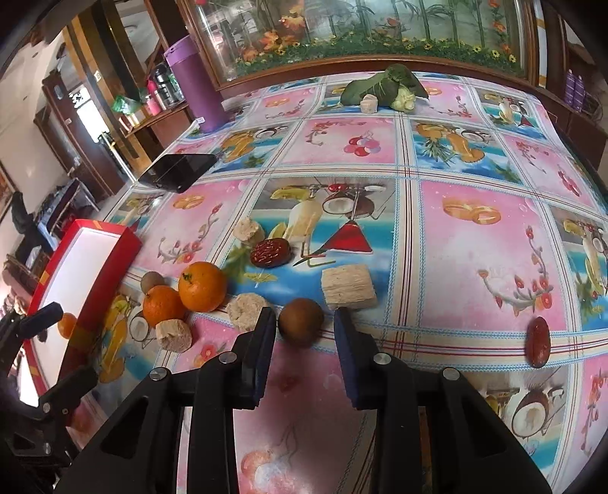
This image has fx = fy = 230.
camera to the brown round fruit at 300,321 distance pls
11.3 cm.
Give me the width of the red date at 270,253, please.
roughly 2.0 cm
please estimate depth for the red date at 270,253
About 15.5 cm from the camera.
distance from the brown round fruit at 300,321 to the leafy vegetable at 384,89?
Looks like 33.4 cm.
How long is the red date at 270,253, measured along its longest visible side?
About 3.0 cm, I think.
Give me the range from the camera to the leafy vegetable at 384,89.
Around 26.4 cm.
